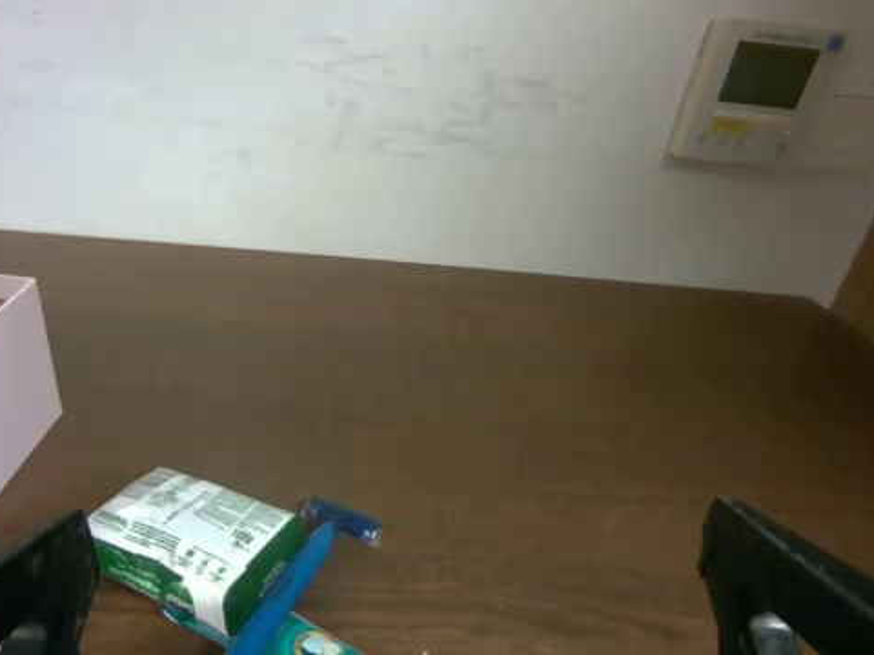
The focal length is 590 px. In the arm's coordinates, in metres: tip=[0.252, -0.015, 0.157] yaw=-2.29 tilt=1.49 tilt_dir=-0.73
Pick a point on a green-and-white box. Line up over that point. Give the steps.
Green-and-white box: pixel (197, 544)
Where the gripper would land: below the picture
Gap right in the picture ≈ -0.062 m
Gap up in the picture ≈ 0.105 m
Picture right, in the arm's axes = (cos(yaw), sin(yaw)) = (cos(-2.29), sin(-2.29)) = (-0.659, -0.752)
Picture up, in the arm's axes = (-sin(yaw), cos(yaw)) = (0.752, -0.659)
Move = gap right × picture right + gap up × picture up = -0.062 × (-0.659, -0.752) + 0.105 × (0.752, -0.659) = (0.120, -0.023) m
Goal = tip + move = (0.252, -0.015) + (0.120, -0.023) = (0.372, -0.038) m
Distance to move = √(0.120² + (-0.023)²) = 0.122 m
Already lined up (within 0.02 m)? 0.122 ≥ 0.02, so no
